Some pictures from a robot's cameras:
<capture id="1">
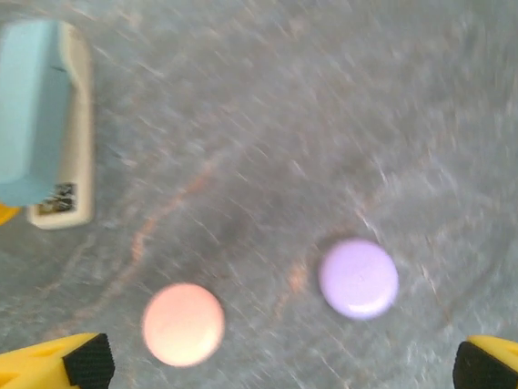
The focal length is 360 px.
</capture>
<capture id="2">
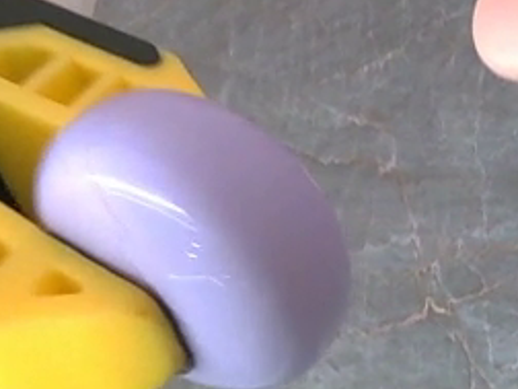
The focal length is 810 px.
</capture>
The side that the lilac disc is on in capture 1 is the right.
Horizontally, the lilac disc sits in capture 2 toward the left.
